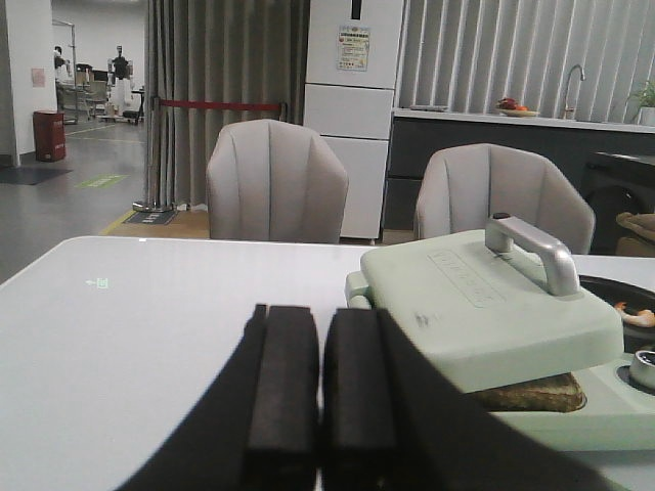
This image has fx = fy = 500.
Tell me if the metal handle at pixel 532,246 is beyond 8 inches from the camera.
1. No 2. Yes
2

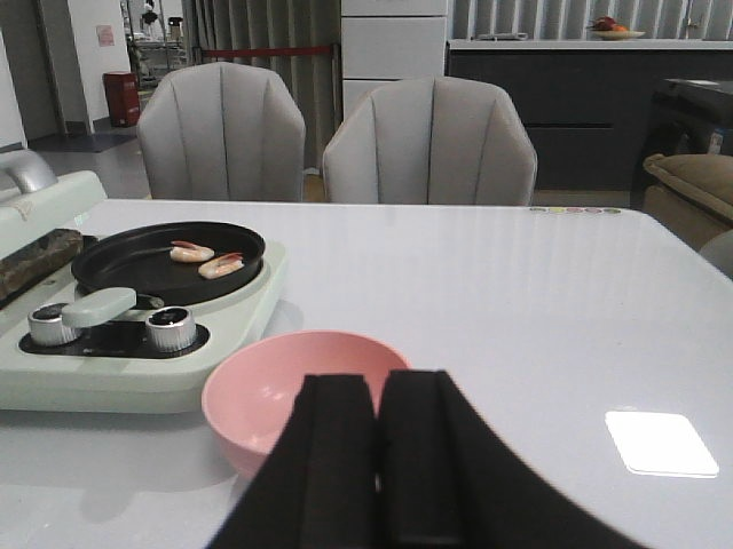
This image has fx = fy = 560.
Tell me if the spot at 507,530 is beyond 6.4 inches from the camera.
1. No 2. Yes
1

